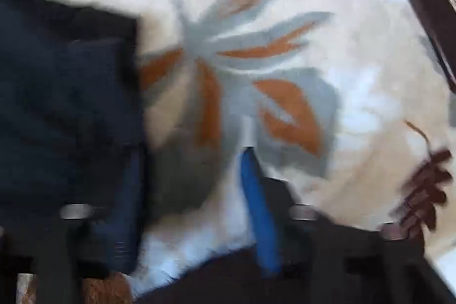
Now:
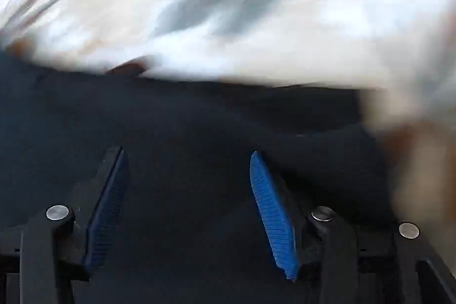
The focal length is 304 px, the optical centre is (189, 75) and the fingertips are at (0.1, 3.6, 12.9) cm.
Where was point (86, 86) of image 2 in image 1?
out of view
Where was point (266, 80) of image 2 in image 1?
[68, 0]
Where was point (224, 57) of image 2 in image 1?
out of view
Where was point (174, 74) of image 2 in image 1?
out of view
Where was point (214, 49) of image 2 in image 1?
out of view
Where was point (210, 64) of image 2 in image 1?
out of view
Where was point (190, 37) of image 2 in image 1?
out of view
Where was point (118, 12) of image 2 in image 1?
out of view
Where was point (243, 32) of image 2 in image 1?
out of view
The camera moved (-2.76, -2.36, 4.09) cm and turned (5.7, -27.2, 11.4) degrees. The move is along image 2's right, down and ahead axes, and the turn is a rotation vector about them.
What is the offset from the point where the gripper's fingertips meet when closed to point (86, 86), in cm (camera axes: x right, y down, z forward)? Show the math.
Match in image 1: out of view, so can't triangulate
Estimated depth ≈ 19.3 cm
Right of the camera ≈ -6.8 cm
Down from the camera ≈ 0.7 cm
From the fingertips = (right, down, depth) − fingertips = (-6.8, 0.7, 19.3) − (0.1, 3.6, 12.9) = (-6.9, -2.9, 6.4) cm
If I closed now, would that point be between the fingertips? no
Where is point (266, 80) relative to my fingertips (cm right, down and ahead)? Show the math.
Match in image 1: (68, 0)
Lens distortion: too large to triangulate
Estimated depth ≈ 15.1 cm
Right of the camera = (x − centre x) × depth ÷ focal length = (266 − 189) × 15.1 ÷ 304 = 3.8 cm
Down from the camera = (y − centre y) × depth ÷ focal length = (80 − 75) × 15.1 ÷ 304 = 0.2 cm
From the fingertips = (right, down, depth) − fingertips = (3.8, 0.2, 15.1) − (0.1, 3.6, 12.9) = (3.7, -3.4, 2.2) cm
If I closed now, would that point be between the fingertips? no
